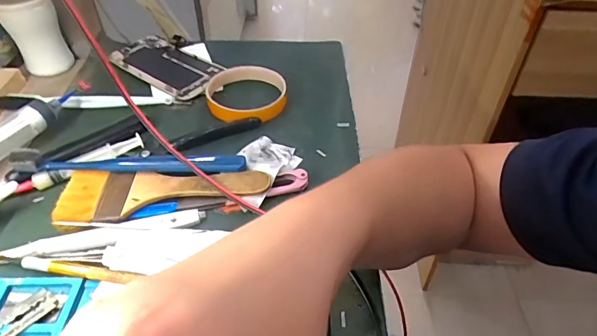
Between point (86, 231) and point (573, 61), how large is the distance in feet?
2.263

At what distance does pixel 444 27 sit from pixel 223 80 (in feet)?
2.206

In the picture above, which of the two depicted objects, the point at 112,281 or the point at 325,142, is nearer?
the point at 112,281

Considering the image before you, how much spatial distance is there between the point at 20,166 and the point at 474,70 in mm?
752

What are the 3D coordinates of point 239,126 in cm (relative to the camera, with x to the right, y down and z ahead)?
(-5.6, -3.9, 39.0)

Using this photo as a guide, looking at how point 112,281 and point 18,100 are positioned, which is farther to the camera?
point 18,100

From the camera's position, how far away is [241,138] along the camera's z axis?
385 mm

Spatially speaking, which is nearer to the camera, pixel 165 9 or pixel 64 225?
pixel 64 225

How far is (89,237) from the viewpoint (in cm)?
29.6

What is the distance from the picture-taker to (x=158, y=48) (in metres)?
0.506

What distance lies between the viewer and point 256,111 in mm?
393

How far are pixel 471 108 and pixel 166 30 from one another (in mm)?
624

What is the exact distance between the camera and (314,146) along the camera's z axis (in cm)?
37.7

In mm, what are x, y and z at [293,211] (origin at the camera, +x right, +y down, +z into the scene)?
(-2, 19, 177)

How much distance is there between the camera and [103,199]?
321 millimetres

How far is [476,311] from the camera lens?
1036 millimetres

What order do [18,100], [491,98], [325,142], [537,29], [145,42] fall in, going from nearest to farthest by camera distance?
1. [325,142]
2. [18,100]
3. [145,42]
4. [537,29]
5. [491,98]

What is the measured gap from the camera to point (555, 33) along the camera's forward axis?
59.2cm

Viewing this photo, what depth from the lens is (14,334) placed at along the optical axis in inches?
9.75

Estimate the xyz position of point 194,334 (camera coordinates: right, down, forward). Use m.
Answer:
(-0.028, 0.045, 0.112)

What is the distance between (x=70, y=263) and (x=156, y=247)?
57 millimetres

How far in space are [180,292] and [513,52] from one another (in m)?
0.737

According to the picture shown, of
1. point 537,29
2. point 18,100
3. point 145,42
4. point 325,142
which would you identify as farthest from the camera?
point 537,29
